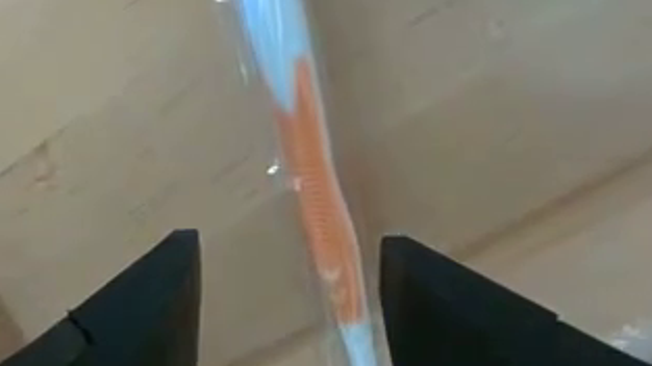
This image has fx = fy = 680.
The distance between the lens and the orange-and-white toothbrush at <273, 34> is 152 mm.
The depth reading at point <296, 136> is 156 mm.
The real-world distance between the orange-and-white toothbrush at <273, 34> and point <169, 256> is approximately 73 mm.
